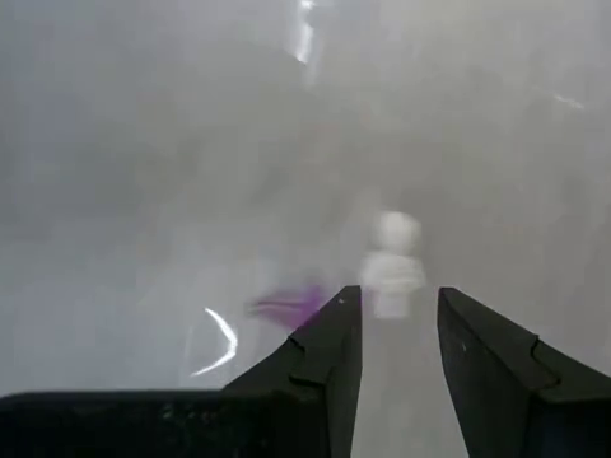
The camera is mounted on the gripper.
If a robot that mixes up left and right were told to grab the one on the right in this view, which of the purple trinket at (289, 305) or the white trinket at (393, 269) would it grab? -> the purple trinket
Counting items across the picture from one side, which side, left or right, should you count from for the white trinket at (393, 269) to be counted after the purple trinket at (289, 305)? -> left
